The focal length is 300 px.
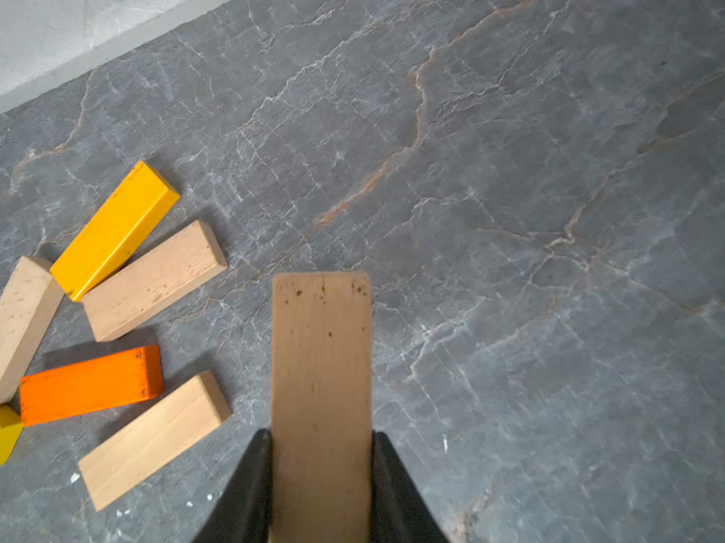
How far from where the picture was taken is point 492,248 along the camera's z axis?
176 millimetres

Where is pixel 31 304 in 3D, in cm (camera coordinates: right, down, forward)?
(-21.2, 2.0, 16.8)

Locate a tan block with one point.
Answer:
(322, 366)

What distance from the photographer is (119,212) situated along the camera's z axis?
17.2cm

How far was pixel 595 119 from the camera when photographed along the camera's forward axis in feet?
0.600

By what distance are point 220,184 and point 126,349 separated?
4.56 inches

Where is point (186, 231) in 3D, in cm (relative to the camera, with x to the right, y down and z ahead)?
(-10.5, -2.3, 16.9)

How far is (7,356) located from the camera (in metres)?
0.165

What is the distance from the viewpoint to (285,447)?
0.255 feet

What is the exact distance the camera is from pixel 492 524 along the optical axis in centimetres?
16.0

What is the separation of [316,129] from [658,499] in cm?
24.7

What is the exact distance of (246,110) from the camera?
19.3 centimetres

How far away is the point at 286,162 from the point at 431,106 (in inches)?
3.66

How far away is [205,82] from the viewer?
19.7cm

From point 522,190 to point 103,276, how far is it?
0.255 m

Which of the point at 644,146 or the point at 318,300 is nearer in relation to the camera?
the point at 318,300

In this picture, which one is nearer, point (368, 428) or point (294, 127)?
point (368, 428)

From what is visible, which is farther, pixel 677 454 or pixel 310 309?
pixel 677 454
